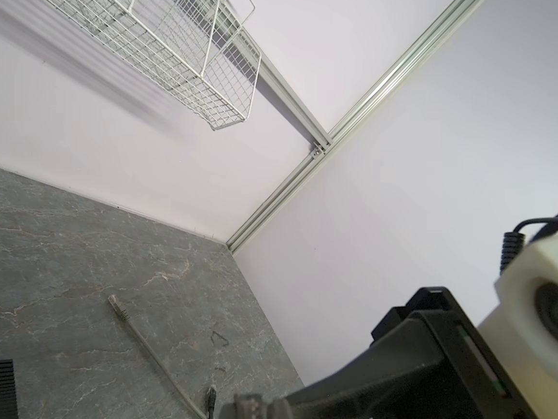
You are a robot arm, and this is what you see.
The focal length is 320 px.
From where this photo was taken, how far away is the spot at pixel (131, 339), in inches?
~17 in
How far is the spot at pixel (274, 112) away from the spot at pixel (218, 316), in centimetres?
~45 cm
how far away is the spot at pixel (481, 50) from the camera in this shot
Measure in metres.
~0.85 m
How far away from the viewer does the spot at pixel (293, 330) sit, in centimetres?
~85 cm
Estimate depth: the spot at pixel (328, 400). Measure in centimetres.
~13 cm
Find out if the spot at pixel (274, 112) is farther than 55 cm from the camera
yes
